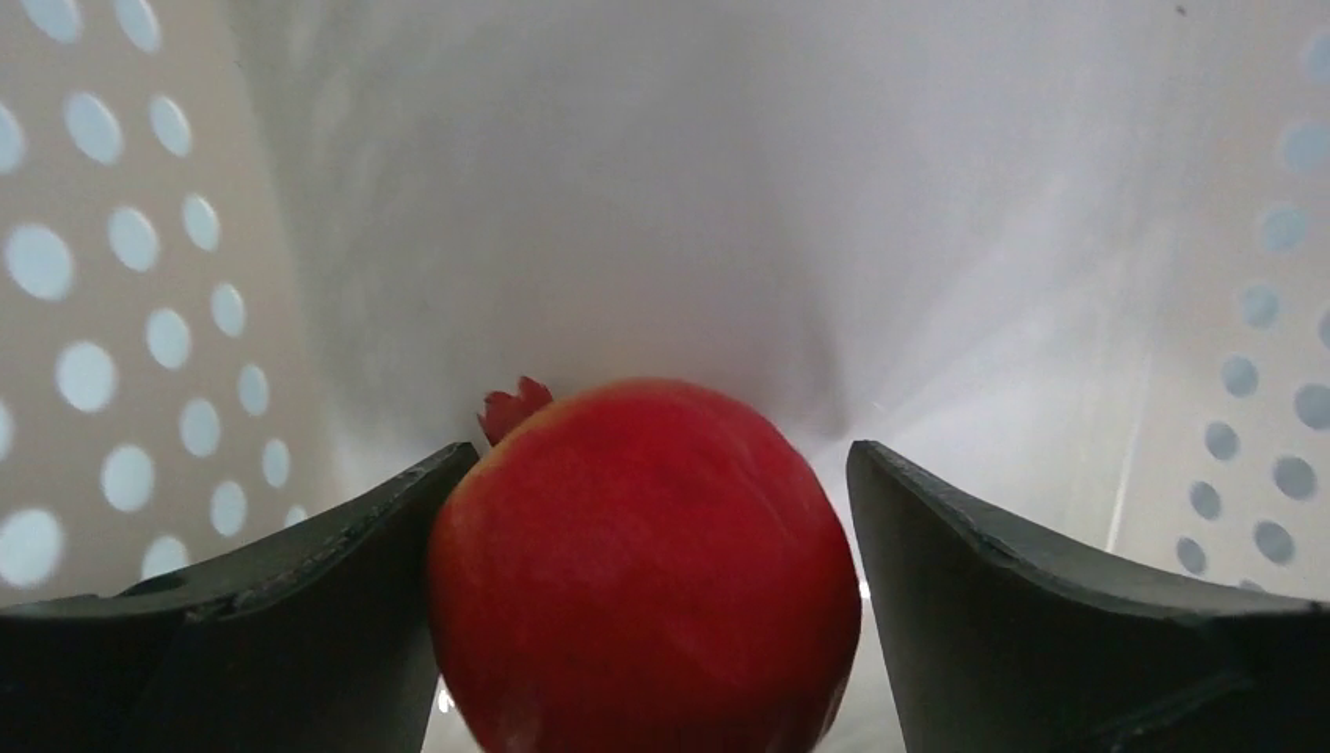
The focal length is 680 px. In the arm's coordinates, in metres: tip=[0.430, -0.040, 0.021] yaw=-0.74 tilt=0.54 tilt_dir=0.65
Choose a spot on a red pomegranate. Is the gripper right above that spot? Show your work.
Red pomegranate: pixel (643, 565)
Spot straight below the gripper: (662, 463)
Gap right in the picture ≈ -0.007 m
Gap up in the picture ≈ 0.009 m (measured in the arm's xy plane; from this camera angle, the point appears below the landing spot)
Picture right, in the arm's axes = (cos(yaw), sin(yaw)) = (cos(-0.74), sin(-0.74)) = (0.738, -0.674)
Picture up, in the arm's axes = (-sin(yaw), cos(yaw)) = (0.674, 0.738)
Move = gap right × picture right + gap up × picture up = -0.007 × (0.738, -0.674) + 0.009 × (0.674, 0.738) = (0.001, 0.011) m
Target = tip + move = (0.430, -0.040) + (0.001, 0.011) = (0.431, -0.029) m
Length of the move = √(0.001² + 0.011²) = 0.011 m
Lined up (within 0.02 m)? 0.011 < 0.02, so yes
